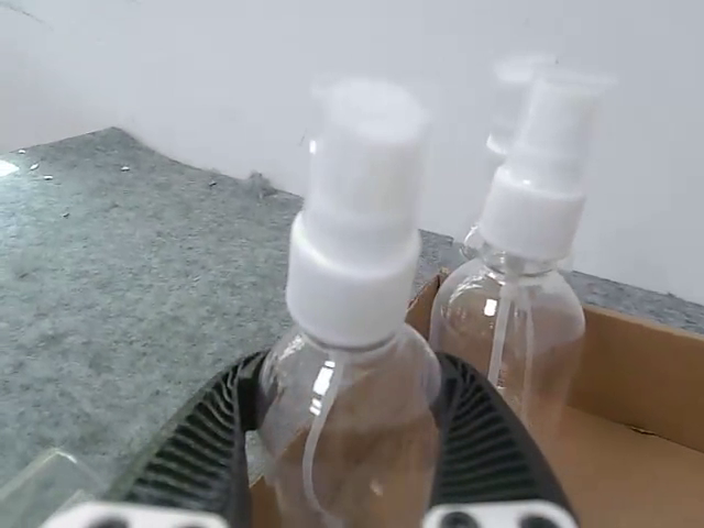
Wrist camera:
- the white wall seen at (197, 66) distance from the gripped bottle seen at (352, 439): 43.5 centimeters.
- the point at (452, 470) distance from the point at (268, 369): 4.7 centimeters.
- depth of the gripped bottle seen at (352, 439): 10.5 centimeters.
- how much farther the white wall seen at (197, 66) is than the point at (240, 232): 7.0 centimeters.
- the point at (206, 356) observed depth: 25.6 centimeters.
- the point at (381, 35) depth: 35.6 centimeters.
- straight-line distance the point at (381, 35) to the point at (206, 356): 25.2 centimeters.
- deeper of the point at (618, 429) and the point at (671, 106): The point at (671, 106).
